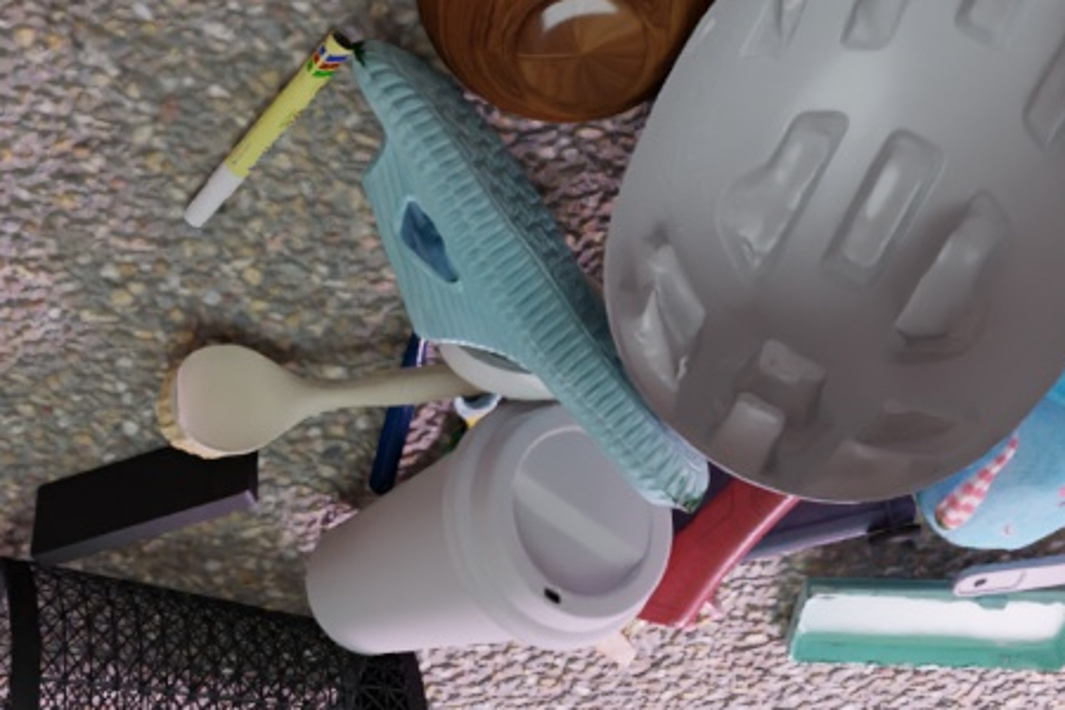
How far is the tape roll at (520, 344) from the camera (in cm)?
112.6
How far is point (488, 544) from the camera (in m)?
1.115
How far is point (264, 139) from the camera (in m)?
1.073
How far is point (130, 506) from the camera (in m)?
1.213
